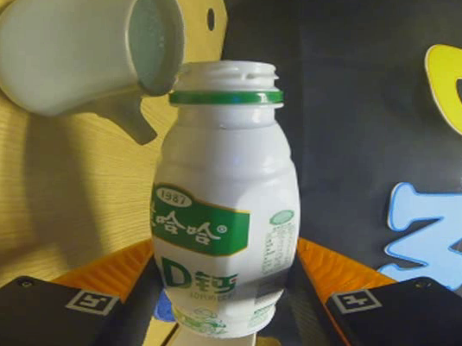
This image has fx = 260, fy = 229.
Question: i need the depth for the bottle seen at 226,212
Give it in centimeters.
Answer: about 8.2 centimeters

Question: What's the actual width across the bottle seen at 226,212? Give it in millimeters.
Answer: about 55 millimeters

